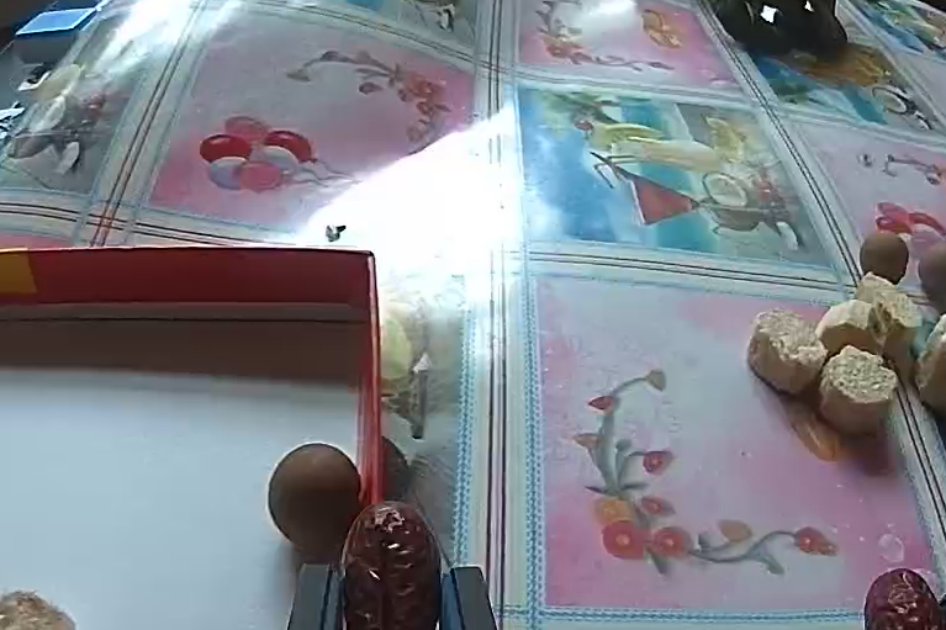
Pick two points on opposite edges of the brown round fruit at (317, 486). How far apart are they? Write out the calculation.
True size ≈ 2.5 cm
Endpoints: (291, 542), (336, 449)
Apparent size = sqrt((336 - 291)^2 + (542 - 449)^2) = 103 px
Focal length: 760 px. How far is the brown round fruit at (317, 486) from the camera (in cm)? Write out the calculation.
Distance from the camera = focal length * true size / apparent size = 760 * 2.5 / 103 = 18.4 cm
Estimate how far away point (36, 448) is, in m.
0.209
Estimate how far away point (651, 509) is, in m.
0.204
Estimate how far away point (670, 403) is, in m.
0.227
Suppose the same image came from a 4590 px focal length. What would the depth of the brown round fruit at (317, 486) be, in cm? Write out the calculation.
Distance from the camera = focal length * true size / apparent size = 4590 * 2.5 / 103 = 111.4 cm
